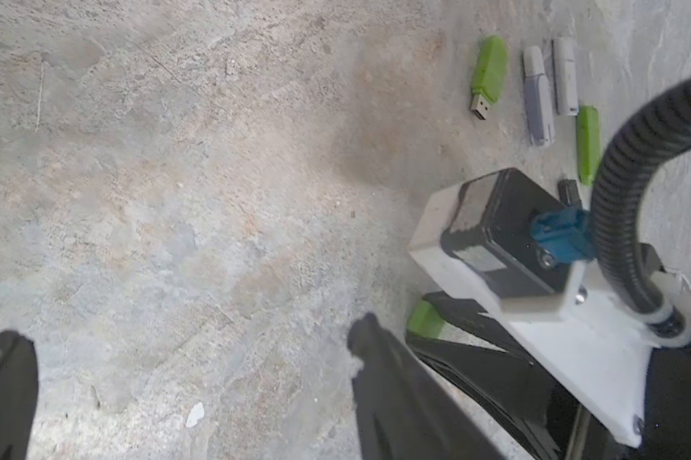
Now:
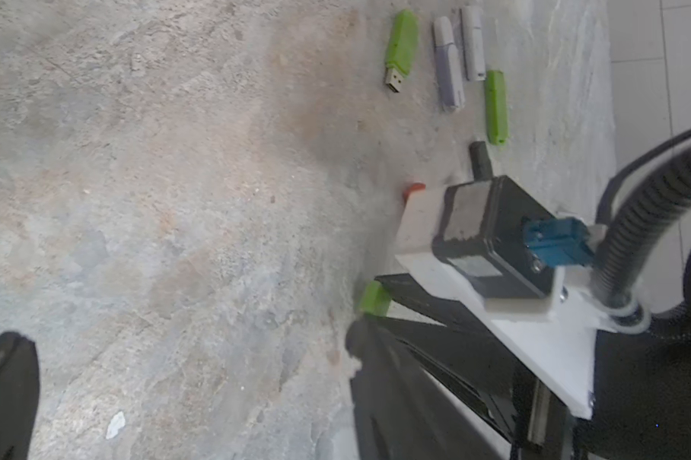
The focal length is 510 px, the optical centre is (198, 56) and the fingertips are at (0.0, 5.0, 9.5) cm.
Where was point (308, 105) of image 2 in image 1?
[391, 123]
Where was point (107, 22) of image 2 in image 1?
[206, 27]
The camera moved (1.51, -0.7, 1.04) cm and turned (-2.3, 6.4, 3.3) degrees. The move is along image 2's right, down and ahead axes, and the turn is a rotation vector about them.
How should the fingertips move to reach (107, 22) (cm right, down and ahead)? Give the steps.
Same point in image 1: (206, 27)
Lens distortion: small
Corrected for the turn = (206, 27) rotated by (2.3, -6.4, -3.3) degrees = (147, 7)
Shift in x = 147 - 107 = 40 px
Pixels from centre = 147 - 198 = -51 px
Depth = (focal length * move right - pixels from centre * move ahead) / shift = (510 * 1.51 - (-51) * 1.04) / 40 = (770.1 - (-53.04)) / 40 = 823.14 / 40 = 20.6 cm
Right of the camera = (x - centre x) * depth / focal length = (107 - 198) * 20.6 / 510 = -3.7 cm
Down from the camera = (y - centre y) * depth / focal length = (22 - 56) * 20.6 / 510 = -1.4 cm
From the fingertips = (right, down, depth) - fingertips = (-3.7, -1.4, 20.6) - (0.0, 5.0, 9.5) = (-3.7, -6.4, 11.1) cm
Between the fingers? no
